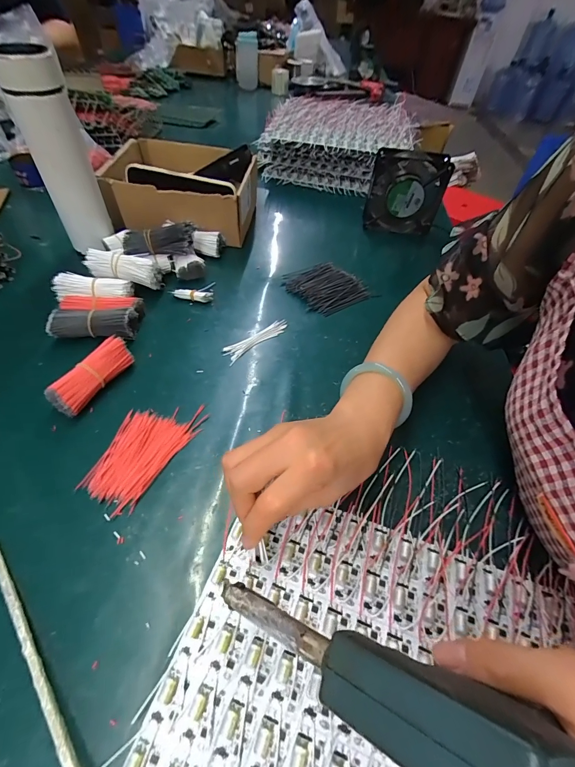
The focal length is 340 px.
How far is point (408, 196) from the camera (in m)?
0.572
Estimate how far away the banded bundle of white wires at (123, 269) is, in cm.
45.4
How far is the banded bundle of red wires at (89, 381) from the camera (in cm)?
35.9
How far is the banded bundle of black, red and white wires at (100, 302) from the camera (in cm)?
42.7
